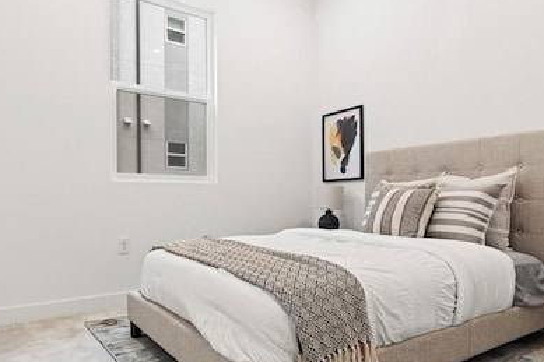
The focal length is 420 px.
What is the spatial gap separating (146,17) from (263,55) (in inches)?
46.7

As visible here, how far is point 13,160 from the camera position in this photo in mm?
3019

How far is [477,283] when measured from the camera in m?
2.06

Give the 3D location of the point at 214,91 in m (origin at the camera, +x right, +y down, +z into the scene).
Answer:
(-0.54, -0.84, 4.06)

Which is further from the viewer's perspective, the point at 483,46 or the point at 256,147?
the point at 256,147

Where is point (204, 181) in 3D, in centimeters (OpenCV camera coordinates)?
(-63, 1, 396)

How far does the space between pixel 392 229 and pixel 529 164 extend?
995mm

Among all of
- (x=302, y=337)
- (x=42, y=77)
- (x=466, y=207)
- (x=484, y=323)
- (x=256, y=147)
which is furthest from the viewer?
(x=256, y=147)

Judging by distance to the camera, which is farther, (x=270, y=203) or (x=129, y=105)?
(x=270, y=203)

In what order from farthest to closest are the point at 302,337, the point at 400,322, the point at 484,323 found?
the point at 484,323 → the point at 400,322 → the point at 302,337

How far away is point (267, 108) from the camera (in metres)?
4.40

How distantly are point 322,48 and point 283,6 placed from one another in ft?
1.95

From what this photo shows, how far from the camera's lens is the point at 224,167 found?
13.3 feet

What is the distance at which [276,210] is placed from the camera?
4408 millimetres

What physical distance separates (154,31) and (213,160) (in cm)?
125

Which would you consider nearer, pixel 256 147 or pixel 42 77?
pixel 42 77

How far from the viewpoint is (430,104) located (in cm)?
354

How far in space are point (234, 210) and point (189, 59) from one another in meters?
1.49

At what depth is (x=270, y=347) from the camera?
1385mm

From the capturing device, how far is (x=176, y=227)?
3734 millimetres

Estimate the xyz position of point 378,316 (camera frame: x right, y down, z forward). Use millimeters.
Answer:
(418, 537, 1645)

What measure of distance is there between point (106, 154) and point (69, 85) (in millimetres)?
574

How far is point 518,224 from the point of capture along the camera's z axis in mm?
2827
